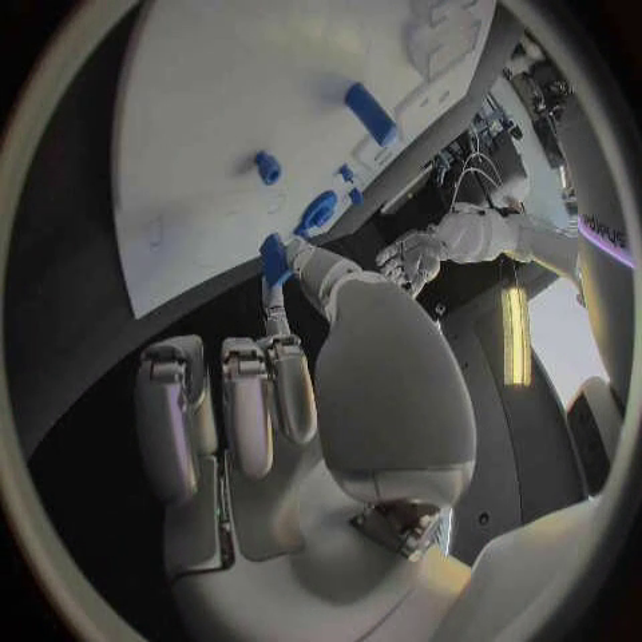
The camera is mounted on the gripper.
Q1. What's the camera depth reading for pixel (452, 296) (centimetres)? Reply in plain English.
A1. The range from the camera to pixel (452, 296) is 235.7 centimetres.

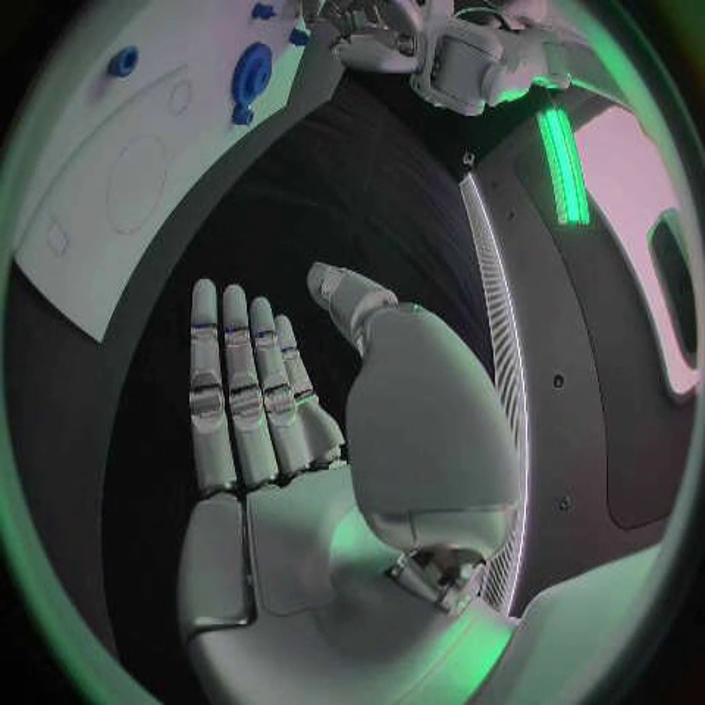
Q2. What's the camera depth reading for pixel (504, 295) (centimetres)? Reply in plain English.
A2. The range from the camera to pixel (504, 295) is 150.7 centimetres.

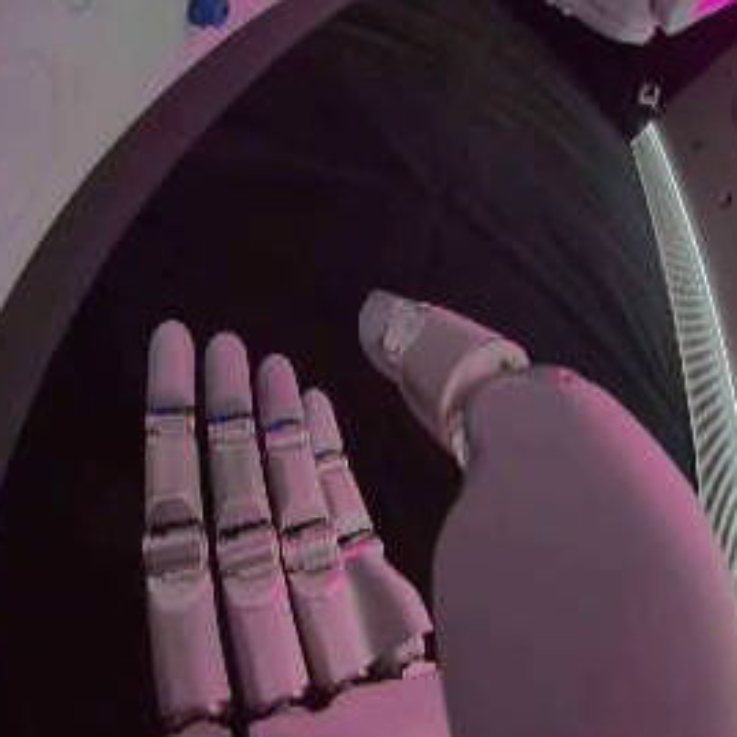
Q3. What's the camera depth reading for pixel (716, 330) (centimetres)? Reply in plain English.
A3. The range from the camera to pixel (716, 330) is 136.1 centimetres.

